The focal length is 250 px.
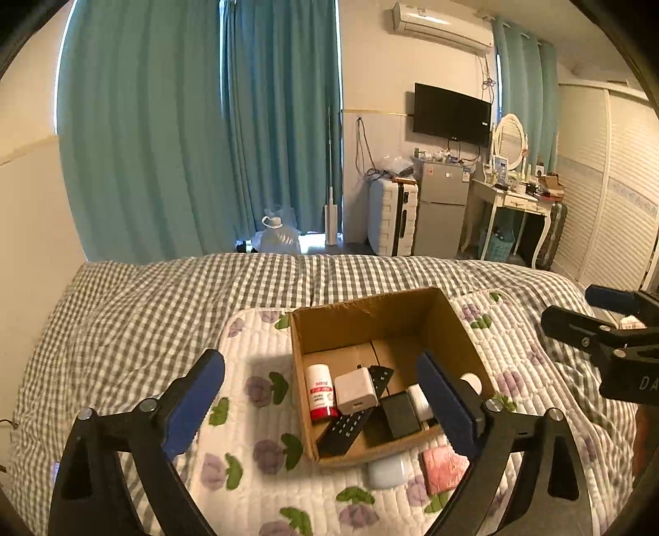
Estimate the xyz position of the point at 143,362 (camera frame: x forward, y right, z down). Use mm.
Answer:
(319, -282, 127)

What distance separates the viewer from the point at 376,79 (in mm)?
1502

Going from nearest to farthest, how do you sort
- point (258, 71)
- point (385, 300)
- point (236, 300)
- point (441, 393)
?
1. point (441, 393)
2. point (385, 300)
3. point (236, 300)
4. point (258, 71)

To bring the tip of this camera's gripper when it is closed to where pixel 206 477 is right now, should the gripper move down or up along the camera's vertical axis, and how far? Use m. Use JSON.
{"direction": "down", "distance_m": 0.181}

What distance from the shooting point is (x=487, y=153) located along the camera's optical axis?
1672 mm

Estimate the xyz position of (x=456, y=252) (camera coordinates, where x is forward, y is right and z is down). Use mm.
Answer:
(2061, 1251, -270)

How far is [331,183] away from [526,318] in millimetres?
1972

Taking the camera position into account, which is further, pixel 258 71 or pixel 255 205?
pixel 255 205

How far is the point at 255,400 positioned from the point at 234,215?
2.00 meters

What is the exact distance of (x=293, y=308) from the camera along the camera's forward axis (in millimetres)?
466

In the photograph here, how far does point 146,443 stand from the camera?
0.05 m

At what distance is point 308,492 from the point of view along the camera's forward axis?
0.23m

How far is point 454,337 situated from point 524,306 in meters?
0.20

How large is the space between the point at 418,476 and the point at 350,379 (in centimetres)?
17.4

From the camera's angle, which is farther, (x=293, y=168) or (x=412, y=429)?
(x=293, y=168)

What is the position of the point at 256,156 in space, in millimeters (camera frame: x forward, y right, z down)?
(1929, -539, -1071)

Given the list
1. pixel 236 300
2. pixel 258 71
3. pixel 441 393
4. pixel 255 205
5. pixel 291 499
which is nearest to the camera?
pixel 441 393

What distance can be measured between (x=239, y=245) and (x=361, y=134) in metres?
1.39

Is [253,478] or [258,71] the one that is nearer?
[253,478]

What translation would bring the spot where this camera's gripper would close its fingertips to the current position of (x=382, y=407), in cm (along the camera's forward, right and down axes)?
(16.4, 8.1, 12.7)

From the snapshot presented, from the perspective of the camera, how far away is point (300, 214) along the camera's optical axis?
2194mm

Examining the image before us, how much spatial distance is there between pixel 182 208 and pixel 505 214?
261.2cm

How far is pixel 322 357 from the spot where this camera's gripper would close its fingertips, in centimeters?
26.8

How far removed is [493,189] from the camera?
1518 millimetres

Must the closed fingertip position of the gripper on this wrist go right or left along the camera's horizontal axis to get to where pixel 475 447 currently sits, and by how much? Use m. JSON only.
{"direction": "right", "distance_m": 0.048}

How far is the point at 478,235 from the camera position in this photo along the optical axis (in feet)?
6.54

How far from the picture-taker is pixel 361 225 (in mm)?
2204
